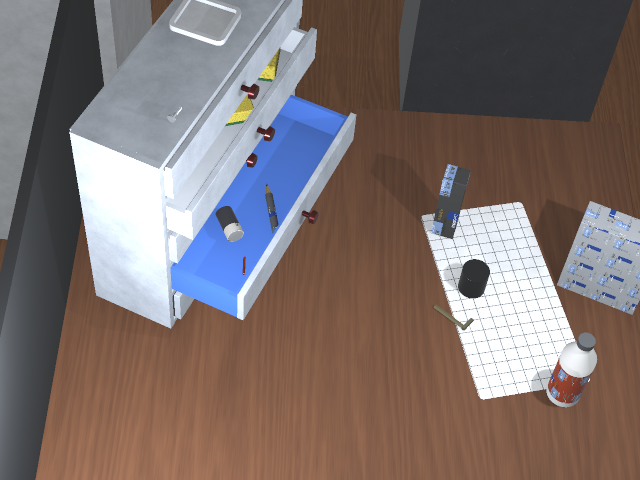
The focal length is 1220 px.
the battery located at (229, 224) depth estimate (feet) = 7
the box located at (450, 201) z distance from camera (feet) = 8
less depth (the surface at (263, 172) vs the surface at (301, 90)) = surface at (263, 172)
